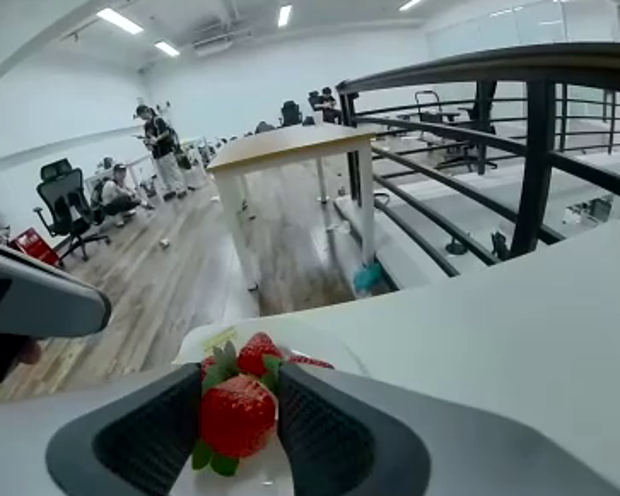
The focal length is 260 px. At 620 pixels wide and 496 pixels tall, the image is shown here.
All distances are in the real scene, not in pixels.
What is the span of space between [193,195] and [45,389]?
10.725ft

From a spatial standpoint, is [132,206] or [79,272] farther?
[132,206]

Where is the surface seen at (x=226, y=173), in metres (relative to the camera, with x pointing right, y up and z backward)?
(-0.382, 0.352, -1.125)

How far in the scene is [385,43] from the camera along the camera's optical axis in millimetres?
5273

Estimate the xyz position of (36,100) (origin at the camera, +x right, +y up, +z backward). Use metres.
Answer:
(-3.754, 2.176, -2.006)

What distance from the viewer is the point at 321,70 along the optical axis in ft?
17.599

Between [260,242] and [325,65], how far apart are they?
5.370m

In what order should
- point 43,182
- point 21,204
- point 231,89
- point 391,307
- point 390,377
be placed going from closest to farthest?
point 390,377 < point 391,307 < point 43,182 < point 21,204 < point 231,89

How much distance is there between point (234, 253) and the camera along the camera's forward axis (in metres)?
1.936

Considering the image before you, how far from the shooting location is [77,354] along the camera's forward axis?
108.1cm

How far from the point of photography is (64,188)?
1823 millimetres

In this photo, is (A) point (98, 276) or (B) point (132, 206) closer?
(A) point (98, 276)

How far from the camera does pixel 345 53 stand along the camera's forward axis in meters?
5.258

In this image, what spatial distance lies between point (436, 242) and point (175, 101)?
20.147 ft

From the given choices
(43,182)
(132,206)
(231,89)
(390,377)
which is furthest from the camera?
(231,89)

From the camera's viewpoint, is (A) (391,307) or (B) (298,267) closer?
(A) (391,307)

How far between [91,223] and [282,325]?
123.78 inches

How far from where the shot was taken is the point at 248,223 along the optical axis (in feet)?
7.765

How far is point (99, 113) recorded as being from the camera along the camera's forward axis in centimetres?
347.0

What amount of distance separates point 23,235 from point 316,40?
259.77 inches

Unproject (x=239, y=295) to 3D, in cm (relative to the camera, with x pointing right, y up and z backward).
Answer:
(-41.4, -28.8, -149.5)

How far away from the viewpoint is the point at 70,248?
2243 millimetres

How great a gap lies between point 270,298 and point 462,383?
1329 mm
